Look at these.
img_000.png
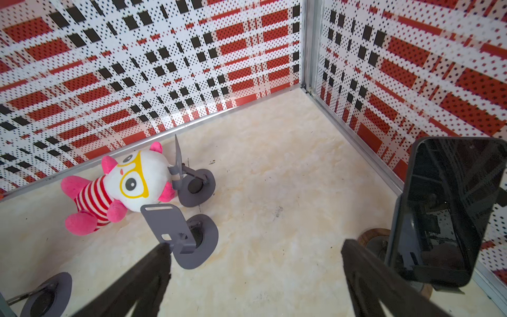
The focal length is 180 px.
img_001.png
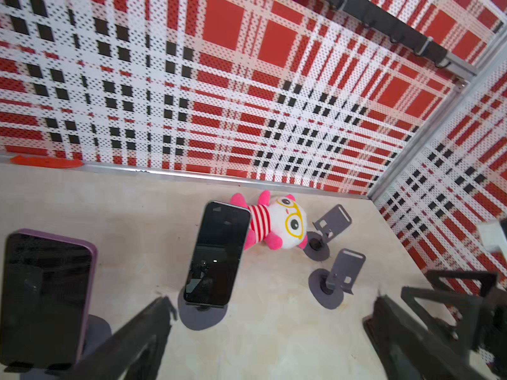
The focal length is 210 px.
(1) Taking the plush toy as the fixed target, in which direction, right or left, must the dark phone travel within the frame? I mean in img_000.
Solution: left
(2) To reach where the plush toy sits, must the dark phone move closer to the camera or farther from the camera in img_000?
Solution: farther
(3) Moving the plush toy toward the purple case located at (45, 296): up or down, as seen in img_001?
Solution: down
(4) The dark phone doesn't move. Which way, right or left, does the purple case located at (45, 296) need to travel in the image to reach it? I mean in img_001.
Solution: right
